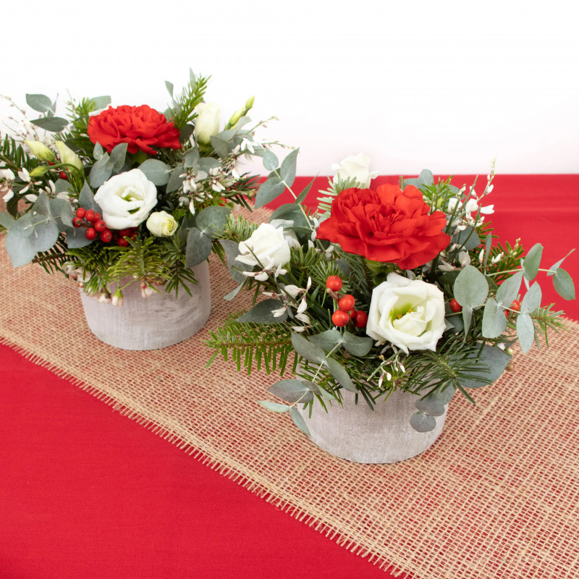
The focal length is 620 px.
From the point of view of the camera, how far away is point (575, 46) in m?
1.19

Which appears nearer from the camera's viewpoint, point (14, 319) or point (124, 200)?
point (124, 200)

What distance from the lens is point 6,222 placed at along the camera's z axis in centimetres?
63

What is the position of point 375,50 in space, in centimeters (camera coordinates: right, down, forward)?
(17, -46, 120)

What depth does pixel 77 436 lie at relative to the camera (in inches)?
26.2

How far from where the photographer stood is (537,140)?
51.6 inches

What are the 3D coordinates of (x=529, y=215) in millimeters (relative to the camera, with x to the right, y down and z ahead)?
(417, -129, 1076)

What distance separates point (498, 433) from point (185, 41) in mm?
929

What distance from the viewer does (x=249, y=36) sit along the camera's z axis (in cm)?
120

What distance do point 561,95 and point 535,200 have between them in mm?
276

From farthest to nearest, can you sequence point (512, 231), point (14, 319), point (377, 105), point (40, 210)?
1. point (377, 105)
2. point (512, 231)
3. point (14, 319)
4. point (40, 210)

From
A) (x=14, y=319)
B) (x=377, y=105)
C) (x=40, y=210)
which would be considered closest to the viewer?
(x=40, y=210)

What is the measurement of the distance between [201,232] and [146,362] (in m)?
0.20

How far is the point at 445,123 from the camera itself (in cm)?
130

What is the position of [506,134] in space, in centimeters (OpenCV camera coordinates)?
(46, -33, 131)

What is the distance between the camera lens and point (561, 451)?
636 millimetres

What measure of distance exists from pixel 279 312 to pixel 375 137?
35.2 inches

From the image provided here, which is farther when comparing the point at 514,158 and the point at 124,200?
the point at 514,158

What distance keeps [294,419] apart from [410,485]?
0.60 feet

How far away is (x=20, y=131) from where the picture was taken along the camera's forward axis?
0.71 m

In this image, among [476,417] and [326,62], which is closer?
[476,417]

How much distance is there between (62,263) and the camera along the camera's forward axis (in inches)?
27.2

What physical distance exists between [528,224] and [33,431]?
0.83m
